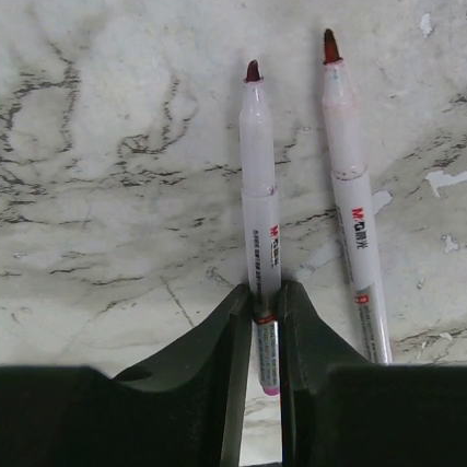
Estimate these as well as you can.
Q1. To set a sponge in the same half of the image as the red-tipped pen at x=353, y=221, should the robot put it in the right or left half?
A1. right

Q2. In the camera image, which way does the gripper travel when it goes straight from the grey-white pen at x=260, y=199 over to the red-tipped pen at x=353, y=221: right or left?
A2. right

